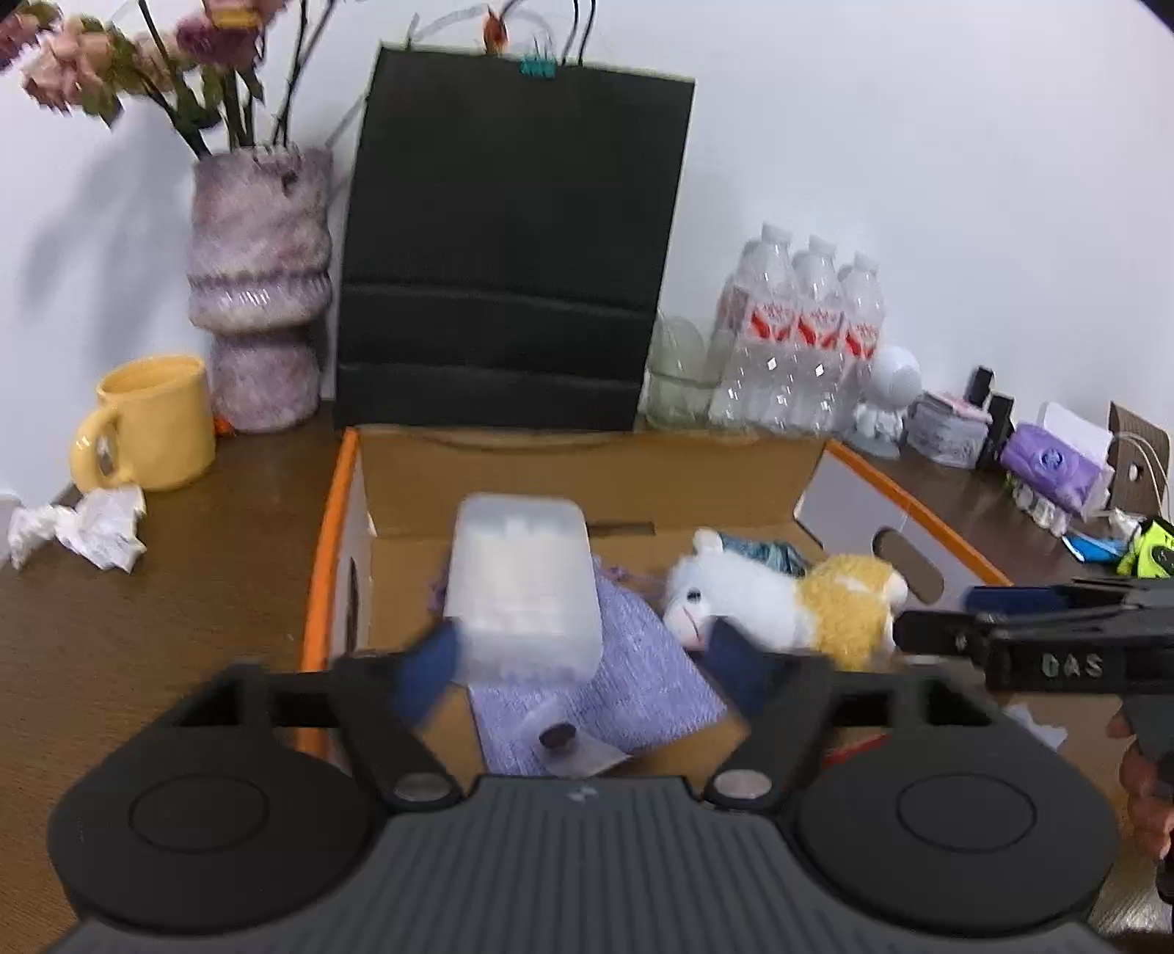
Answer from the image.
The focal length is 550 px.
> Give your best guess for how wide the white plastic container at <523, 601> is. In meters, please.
About 0.064 m
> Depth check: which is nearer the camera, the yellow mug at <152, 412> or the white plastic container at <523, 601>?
The white plastic container
